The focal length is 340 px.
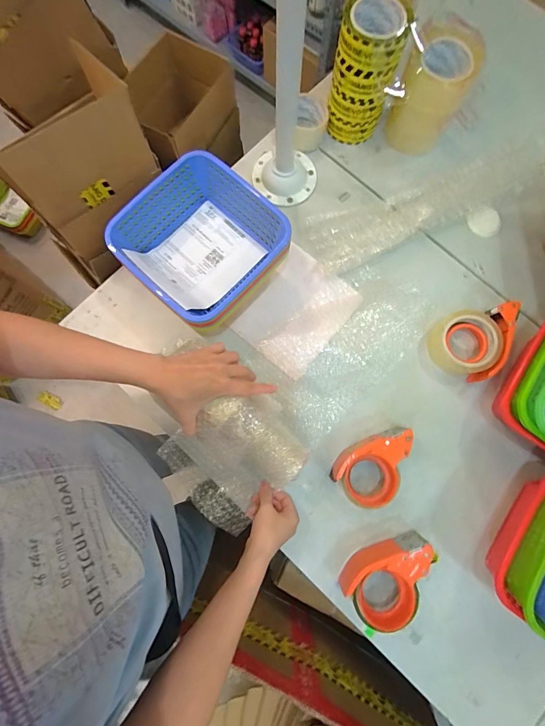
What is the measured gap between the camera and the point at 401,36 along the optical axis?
1.702ft

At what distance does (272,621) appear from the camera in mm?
673

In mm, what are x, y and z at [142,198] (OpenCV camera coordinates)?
(-202, -256, 537)

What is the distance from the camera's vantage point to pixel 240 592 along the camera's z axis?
1.385 feet

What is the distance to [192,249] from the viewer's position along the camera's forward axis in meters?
0.598

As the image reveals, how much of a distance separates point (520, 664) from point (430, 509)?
0.829ft

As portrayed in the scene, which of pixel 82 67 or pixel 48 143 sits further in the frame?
pixel 82 67

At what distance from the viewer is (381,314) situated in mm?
605

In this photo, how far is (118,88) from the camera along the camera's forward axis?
18.62 inches

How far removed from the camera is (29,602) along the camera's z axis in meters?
0.214

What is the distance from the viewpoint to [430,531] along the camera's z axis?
1.854 feet

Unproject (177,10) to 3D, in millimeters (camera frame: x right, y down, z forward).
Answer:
(-415, -1535, 1497)

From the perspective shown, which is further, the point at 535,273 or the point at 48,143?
the point at 535,273

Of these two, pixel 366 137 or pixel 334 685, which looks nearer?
pixel 334 685

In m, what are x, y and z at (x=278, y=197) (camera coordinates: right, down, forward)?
(0.013, -0.321, 0.665)

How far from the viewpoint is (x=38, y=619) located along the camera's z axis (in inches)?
8.40

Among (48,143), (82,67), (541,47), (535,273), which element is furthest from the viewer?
(541,47)

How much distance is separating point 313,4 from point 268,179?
91.6cm

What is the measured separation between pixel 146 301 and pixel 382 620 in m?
0.648

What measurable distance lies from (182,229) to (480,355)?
0.556 meters

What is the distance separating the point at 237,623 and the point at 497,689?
45.0cm

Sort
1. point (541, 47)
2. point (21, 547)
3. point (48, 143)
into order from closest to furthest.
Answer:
point (21, 547) < point (48, 143) < point (541, 47)

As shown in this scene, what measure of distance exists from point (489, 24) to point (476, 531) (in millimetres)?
1071
